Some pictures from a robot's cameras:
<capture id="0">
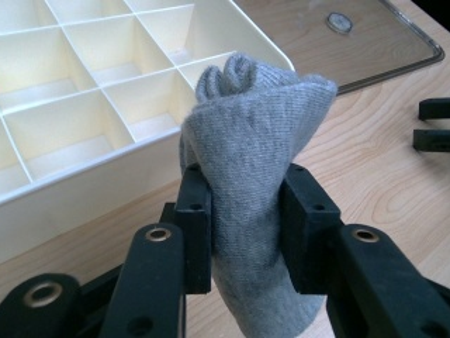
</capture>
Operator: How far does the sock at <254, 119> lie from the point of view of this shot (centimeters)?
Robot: 8.0 centimetres
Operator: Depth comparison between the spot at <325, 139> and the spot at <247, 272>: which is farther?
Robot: The spot at <325, 139>
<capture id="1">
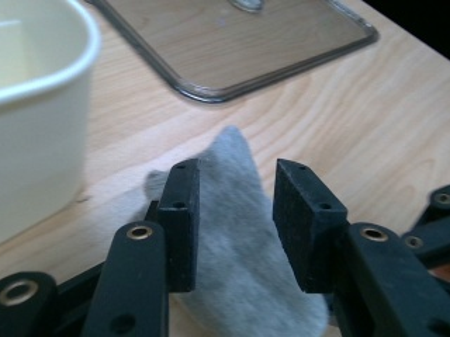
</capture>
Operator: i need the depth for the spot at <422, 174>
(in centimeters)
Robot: 23.8 centimetres
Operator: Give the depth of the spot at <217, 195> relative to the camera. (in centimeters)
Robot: 13.0 centimetres
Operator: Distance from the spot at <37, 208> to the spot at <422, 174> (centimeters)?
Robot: 25.5 centimetres
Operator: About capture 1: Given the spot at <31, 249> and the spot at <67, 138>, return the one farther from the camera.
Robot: The spot at <31, 249>
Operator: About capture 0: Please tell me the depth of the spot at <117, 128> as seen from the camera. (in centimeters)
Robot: 19.8 centimetres
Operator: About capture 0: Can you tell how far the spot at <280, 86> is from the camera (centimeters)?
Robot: 8.3 centimetres
